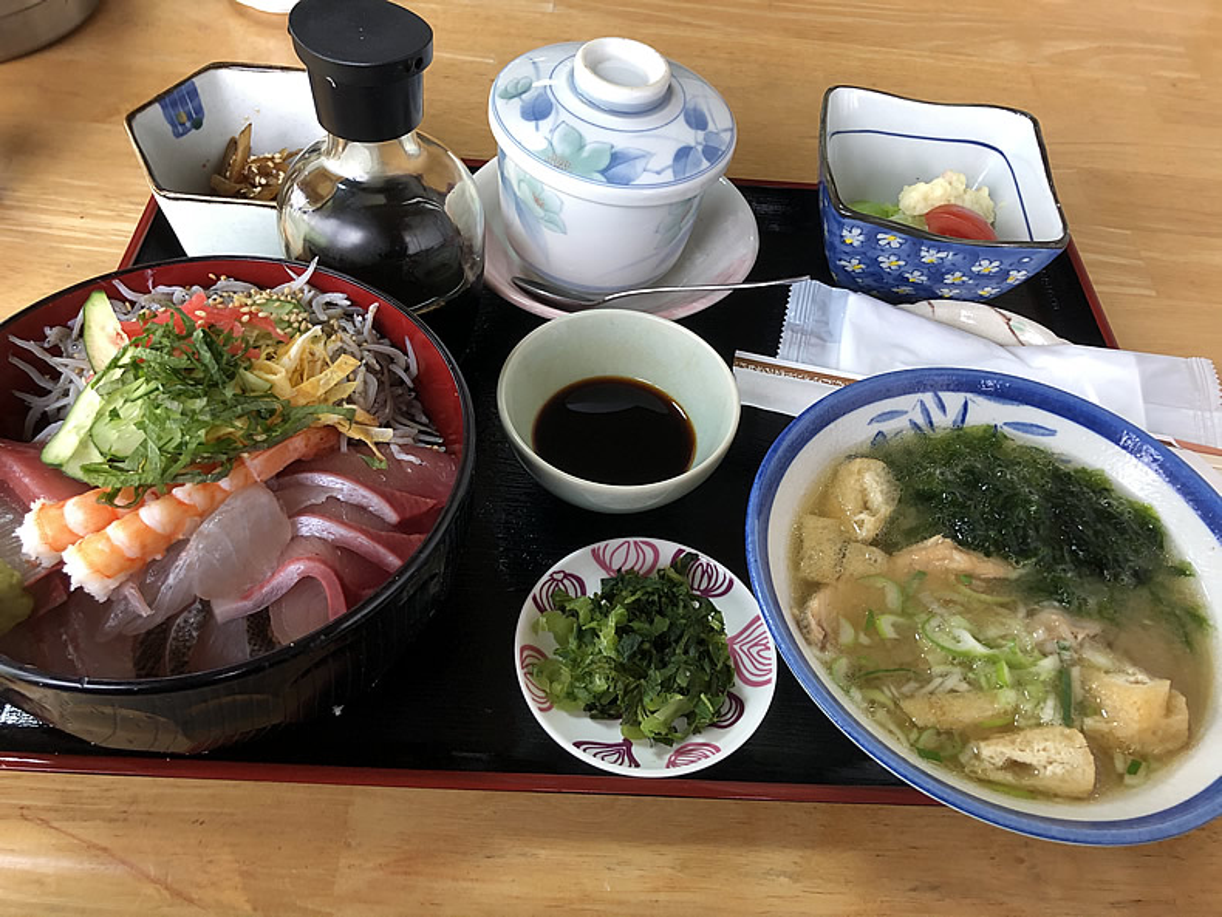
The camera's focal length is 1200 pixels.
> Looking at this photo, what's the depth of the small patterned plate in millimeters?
Looking through the camera, the small patterned plate is about 377 mm away.
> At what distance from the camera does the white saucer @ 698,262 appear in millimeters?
Measured from the camera, the white saucer @ 698,262 is 514 mm away.
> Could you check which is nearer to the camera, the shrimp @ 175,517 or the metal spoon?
For the shrimp @ 175,517 versus the metal spoon, closer to the camera is the shrimp.
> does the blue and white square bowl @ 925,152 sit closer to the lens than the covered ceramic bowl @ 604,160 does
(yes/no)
No.
